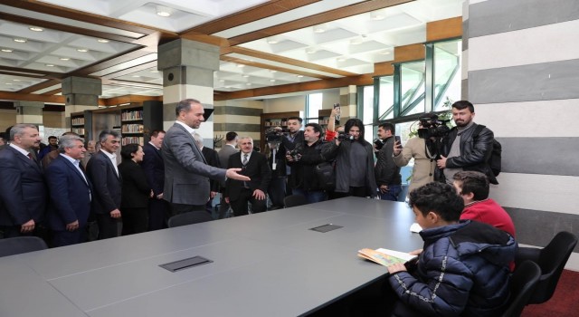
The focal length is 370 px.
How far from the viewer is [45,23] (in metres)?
5.85

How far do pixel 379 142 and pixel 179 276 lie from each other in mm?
3942

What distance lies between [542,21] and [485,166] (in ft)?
4.83

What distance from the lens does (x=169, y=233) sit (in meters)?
2.50

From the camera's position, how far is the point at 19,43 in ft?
24.9

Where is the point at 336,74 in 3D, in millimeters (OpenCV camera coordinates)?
(1390, -2496, 11109)

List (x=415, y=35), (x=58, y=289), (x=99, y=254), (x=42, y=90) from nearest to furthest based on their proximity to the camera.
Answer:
(x=58, y=289) → (x=99, y=254) → (x=415, y=35) → (x=42, y=90)

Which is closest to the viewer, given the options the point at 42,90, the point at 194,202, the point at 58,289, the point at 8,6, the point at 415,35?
the point at 58,289

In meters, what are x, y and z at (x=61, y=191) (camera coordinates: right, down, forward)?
(-1.88, 0.27, 3.07)

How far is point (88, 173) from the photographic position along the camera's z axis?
3.79 m

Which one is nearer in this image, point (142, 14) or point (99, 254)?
point (99, 254)

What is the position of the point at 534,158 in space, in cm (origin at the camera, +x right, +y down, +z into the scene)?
(235, 0, 357)

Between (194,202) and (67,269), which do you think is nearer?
(67,269)

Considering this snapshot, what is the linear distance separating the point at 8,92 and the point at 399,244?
16454 mm

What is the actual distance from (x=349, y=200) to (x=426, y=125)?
3.64ft

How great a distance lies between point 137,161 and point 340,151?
239 cm

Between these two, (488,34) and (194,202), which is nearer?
(194,202)

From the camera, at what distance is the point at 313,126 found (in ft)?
14.7

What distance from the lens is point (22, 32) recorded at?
267 inches

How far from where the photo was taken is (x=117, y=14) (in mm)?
5566

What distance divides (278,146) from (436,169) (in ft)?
6.73

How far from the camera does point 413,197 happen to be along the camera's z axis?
6.14 ft

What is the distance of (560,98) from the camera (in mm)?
3396
